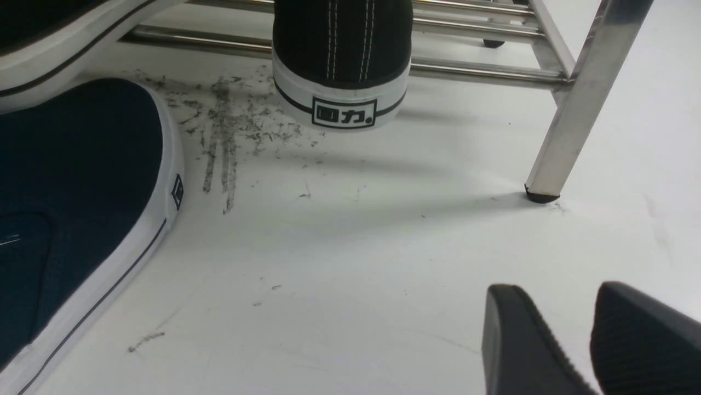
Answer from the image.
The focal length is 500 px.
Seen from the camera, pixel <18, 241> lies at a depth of 203 millimetres.
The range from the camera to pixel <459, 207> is 320 millimetres.
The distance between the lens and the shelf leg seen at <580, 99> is 271 millimetres.
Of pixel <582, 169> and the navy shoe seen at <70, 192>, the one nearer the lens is the navy shoe seen at <70, 192>.
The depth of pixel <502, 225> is 312 millimetres.
